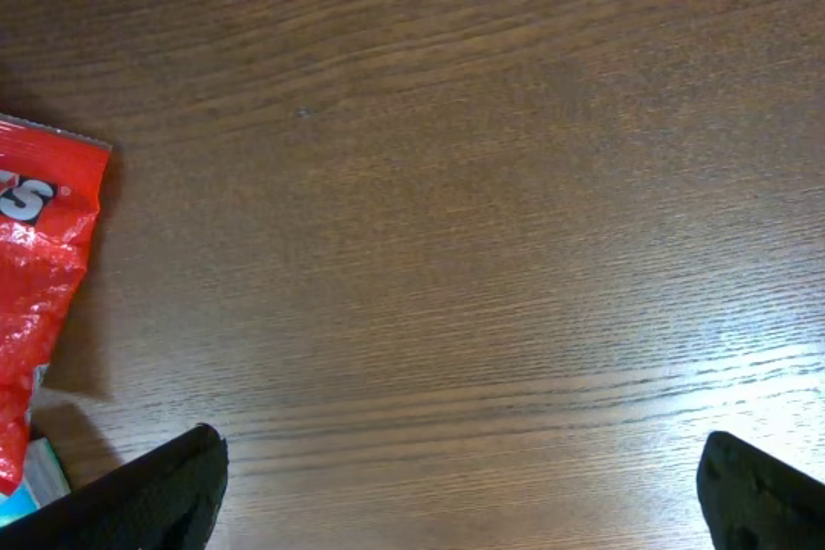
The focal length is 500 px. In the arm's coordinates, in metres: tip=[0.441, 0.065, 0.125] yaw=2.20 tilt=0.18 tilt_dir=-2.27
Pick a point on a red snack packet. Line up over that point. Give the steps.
Red snack packet: at (38, 162)
Spot straight below the gripper: (474, 276)
Gap right in the image ≈ -0.180 m
Gap up in the image ≈ 0.050 m
Image right, in the arm's axes = (cos(yaw), sin(yaw)) = (cos(2.20), sin(2.20)) = (-0.589, 0.808)
Image up, in the arm's axes = (-sin(yaw), cos(yaw)) = (-0.808, -0.589)
Move = gap right × image right + gap up × image up = -0.180 × (-0.589, 0.808) + 0.050 × (-0.808, -0.589) = (0.066, -0.175) m
Goal = tip + move = (0.441, 0.065) + (0.066, -0.175) = (0.507, -0.110) m
Length of the move = √(0.066² + (-0.175)²) = 0.187 m
Lined up before the move (within 0.02 m)? 0.187 ≥ 0.02, so no
